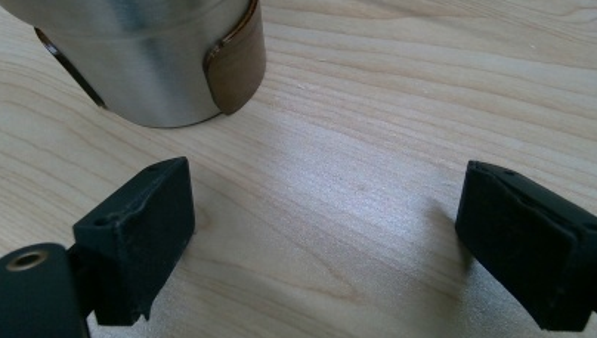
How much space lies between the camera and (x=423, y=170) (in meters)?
0.11

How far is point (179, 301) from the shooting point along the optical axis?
93 mm

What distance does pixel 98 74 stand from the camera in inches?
3.75

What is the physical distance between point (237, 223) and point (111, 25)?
0.210ft

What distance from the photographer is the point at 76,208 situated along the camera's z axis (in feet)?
0.34

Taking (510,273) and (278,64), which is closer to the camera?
(510,273)

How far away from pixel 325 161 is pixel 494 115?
0.07 m

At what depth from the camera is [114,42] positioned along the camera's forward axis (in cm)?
8.2

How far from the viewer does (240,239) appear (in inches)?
3.96

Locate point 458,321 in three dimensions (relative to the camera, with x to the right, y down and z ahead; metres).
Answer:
(0.046, 0.043, 0.091)

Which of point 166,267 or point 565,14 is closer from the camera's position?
point 166,267

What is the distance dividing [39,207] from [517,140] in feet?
0.55

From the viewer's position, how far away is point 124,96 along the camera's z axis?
0.339ft

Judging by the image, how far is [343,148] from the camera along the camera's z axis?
0.12 metres

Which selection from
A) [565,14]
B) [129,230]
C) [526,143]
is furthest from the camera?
[565,14]

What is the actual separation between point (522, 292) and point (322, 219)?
0.178ft

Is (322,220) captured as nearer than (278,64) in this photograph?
Yes

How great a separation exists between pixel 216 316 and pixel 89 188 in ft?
0.20

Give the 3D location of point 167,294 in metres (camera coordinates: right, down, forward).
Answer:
(-0.038, 0.037, 0.093)

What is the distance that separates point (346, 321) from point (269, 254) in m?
0.03

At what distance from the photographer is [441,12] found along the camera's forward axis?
14.5 cm

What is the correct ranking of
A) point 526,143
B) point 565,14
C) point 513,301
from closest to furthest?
point 513,301 → point 526,143 → point 565,14

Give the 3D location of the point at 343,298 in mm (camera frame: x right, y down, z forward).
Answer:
(13, 38, 93)
